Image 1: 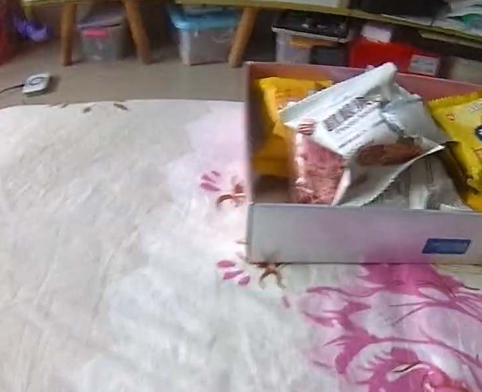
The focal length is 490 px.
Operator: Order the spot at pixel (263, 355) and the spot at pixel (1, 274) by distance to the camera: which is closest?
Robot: the spot at pixel (263, 355)
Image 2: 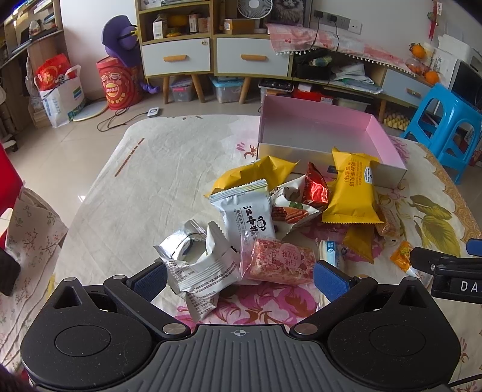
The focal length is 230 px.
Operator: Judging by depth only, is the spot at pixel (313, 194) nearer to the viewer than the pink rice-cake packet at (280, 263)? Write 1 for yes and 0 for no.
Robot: 0
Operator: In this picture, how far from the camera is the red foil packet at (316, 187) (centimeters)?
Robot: 25.6 cm
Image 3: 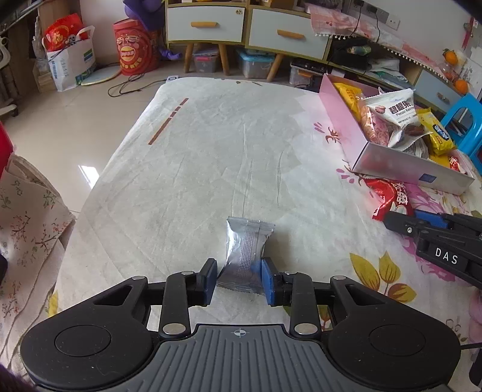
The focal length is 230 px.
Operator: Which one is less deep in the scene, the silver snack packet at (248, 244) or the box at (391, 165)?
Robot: the silver snack packet
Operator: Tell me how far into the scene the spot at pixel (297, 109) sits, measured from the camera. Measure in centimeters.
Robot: 30.4 cm
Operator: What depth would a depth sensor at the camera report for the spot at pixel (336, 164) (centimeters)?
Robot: 24.3 cm
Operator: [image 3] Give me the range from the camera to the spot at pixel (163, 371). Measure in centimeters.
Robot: 4.1 cm
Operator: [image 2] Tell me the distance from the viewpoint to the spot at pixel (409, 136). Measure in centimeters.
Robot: 105.4 cm
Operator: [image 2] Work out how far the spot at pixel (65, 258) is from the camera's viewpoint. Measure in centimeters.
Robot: 23.1 cm
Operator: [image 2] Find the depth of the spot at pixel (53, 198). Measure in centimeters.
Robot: 73.2 cm
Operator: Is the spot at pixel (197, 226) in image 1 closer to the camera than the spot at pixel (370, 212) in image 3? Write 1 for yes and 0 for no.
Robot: 0
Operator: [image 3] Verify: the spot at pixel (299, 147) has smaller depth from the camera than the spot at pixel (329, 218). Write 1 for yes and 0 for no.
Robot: 0
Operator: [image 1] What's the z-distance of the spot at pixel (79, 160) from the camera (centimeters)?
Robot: 37.5 cm
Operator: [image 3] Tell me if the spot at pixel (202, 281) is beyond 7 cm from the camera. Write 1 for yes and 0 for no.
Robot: 1
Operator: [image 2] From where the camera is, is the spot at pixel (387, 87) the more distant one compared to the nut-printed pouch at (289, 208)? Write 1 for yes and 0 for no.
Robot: 1
